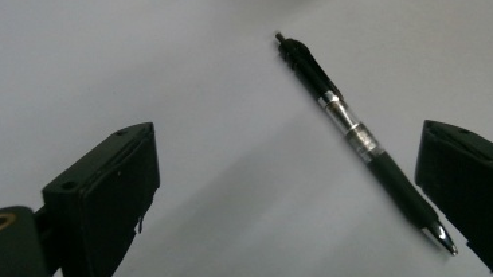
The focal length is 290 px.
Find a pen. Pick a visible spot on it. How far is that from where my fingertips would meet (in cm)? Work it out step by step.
Where the fingertips would meet: pixel (281, 136), depth ≈ 11.4 cm
Pen: pixel (417, 210), depth ≈ 13.7 cm
Ahead = object depth − fingertip depth = 13.7 − 11.4 = 2.3 cm
Right of the fingertips ≈ 6.6 cm
Down from the fingertips ≈ 3.7 cm
Straight-line distance = √(ahead² + right² + down²) = √(2.3² + 6.6² + 3.7²) = 7.9 cm
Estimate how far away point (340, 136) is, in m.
0.162
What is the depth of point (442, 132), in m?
0.083
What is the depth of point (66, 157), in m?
0.143
